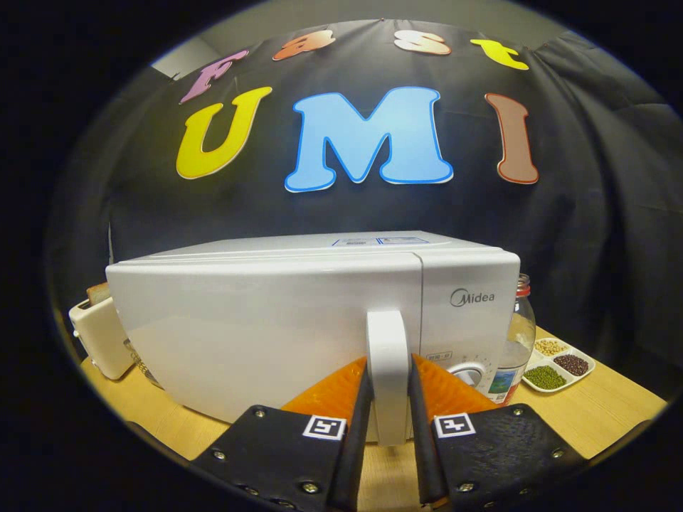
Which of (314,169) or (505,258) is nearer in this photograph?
(505,258)

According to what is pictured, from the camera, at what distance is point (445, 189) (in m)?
0.425

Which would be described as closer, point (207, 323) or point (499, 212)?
point (207, 323)

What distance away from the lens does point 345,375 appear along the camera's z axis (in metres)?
0.108

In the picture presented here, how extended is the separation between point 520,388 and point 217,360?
1.198 feet

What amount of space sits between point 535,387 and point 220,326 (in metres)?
0.370

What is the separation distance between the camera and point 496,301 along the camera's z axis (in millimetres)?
121

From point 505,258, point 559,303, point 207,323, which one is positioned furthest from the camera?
point 559,303

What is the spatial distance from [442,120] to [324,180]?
12.00 inches

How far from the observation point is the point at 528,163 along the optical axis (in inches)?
15.31

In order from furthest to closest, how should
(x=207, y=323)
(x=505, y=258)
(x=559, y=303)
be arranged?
(x=559, y=303), (x=207, y=323), (x=505, y=258)

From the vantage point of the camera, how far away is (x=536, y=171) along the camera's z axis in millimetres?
389

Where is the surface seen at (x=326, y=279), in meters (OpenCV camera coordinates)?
(-0.009, 0.015, 0.127)

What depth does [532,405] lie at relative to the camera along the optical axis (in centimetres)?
15.8

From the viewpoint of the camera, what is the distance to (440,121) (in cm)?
40.0

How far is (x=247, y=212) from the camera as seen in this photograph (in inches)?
19.67

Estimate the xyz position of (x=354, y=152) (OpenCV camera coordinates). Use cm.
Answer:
(1.7, -24.5, 43.9)

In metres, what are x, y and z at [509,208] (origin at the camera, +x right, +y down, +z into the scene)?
(0.370, -0.131, 0.418)

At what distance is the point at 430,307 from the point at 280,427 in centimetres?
10.8

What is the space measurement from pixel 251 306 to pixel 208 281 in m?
0.037

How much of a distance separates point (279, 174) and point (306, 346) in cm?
44.8

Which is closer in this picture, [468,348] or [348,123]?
[468,348]

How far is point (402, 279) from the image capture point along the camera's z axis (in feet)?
0.407
